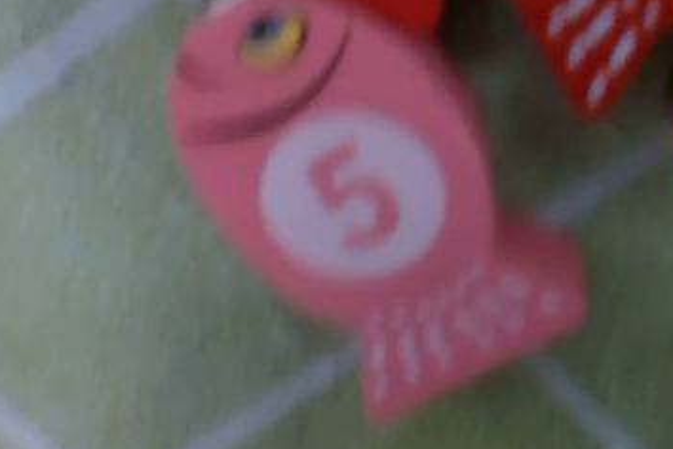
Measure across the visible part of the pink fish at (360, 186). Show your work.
Real size ≈ 2.3 cm
Opposite edges: (250, 264), (476, 106)
Size in the image = √((476 − 250)² + (264 − 106)²) = 276 px
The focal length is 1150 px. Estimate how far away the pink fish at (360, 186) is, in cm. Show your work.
Distance from the camera = focal length × real size / size in the image = 1150 × 2.3 / 276 = 9.6 cm
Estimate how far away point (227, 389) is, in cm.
11.6
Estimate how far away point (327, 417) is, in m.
0.118
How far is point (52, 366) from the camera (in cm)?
11.5
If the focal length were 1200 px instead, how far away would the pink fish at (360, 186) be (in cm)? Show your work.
Distance from the camera = focal length × real size / size in the image = 1200 × 2.3 / 276 = 10.0 cm
